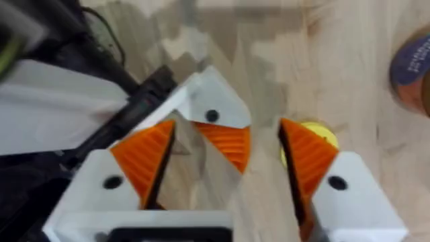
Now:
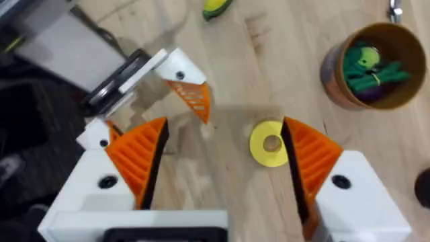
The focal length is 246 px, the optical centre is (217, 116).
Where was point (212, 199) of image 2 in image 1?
[232, 202]
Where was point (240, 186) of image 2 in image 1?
[265, 190]
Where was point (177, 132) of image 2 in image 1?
[193, 133]
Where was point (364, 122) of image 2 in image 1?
[428, 130]
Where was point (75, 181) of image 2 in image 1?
on the gripper
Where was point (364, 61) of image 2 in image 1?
out of view
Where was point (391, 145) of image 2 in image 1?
out of view
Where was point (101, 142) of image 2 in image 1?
hidden
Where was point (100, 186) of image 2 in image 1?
on the gripper
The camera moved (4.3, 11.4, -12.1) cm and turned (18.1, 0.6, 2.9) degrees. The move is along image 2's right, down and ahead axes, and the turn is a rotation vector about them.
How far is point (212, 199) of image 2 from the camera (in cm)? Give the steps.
Same point in image 1: (232, 202)
Lens distortion: small
With the camera's turn undone = (232, 202) rotated by (-18.1, -0.6, -2.9) degrees = (239, 303)
Parallax in y = 303 - 199 = 104 px
Pixels from centre = 303 - 116 = 187 px
Depth = (focal length * move down - pixels from centre * move ahead) / parallax = (246 * 11.4 - 187 * (-12.1)) / 104 = (2804.4 - (-2262.7)) / 104 = 5067.1 / 104 = 48.7 cm
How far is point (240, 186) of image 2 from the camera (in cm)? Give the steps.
Same point in image 1: (265, 190)
Lens distortion: small
With the camera's turn undone = (265, 190) rotated by (-18.1, -0.6, -2.9) degrees = (276, 284)
Parallax in y = 284 - 186 = 98 px
Pixels from centre = 284 - 116 = 168 px
Depth = (focal length * move down - pixels from centre * move ahead) / parallax = (246 * 11.4 - 168 * (-12.1)) / 98 = (2804.4 - (-2032.8)) / 98 = 4837.2 / 98 = 49.4 cm
